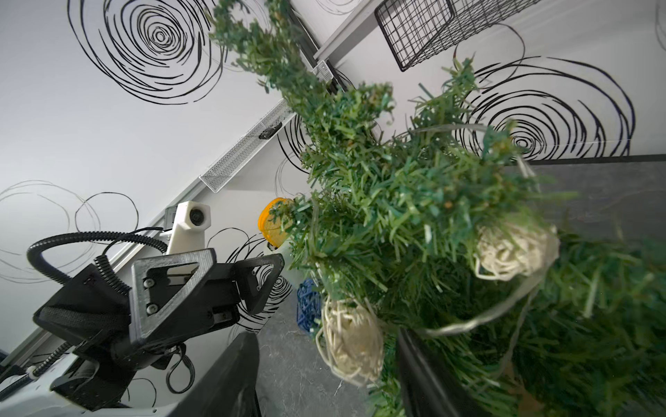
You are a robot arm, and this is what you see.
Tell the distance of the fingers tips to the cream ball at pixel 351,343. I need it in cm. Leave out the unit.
1.0
